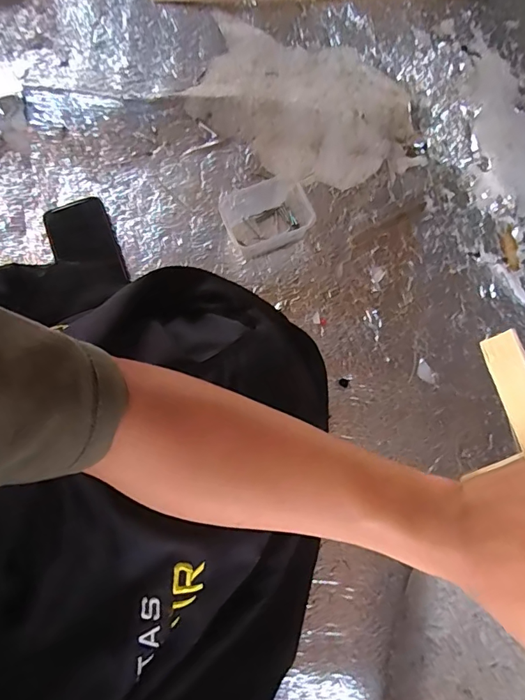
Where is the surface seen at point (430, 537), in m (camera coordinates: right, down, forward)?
(0.098, 0.109, 0.267)

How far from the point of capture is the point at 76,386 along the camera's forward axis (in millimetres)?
242

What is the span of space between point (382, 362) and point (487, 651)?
0.30 metres

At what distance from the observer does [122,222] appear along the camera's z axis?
0.61 m

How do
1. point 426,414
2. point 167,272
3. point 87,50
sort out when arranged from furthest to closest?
point 87,50, point 426,414, point 167,272

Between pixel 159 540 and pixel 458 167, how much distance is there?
598 millimetres

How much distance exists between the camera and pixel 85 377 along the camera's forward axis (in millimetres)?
251

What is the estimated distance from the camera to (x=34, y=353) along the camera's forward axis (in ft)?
0.77

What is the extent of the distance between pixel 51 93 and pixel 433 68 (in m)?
0.53

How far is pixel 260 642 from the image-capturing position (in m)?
0.39

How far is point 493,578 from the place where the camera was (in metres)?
0.25

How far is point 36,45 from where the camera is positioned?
684 mm

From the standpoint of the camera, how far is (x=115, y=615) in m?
0.32

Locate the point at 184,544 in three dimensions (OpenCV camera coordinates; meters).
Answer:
(-0.054, 0.135, 0.318)

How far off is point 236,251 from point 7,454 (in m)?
0.43

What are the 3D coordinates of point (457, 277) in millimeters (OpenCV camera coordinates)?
(251, -93, 591)

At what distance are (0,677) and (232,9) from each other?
0.86 m

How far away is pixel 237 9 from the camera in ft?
2.35

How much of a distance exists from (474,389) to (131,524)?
0.42 meters

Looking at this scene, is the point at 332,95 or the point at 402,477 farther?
the point at 332,95

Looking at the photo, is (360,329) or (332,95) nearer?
(360,329)

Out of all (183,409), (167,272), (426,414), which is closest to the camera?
(183,409)

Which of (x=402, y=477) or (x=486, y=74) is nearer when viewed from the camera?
(x=402, y=477)
